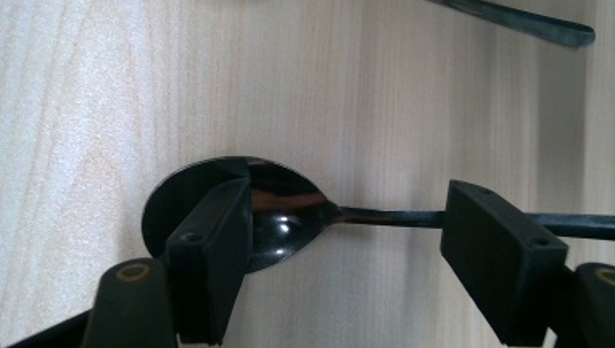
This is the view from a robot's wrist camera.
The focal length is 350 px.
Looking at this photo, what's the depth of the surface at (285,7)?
Approximately 4.6 in.

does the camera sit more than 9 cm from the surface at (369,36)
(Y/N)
Y

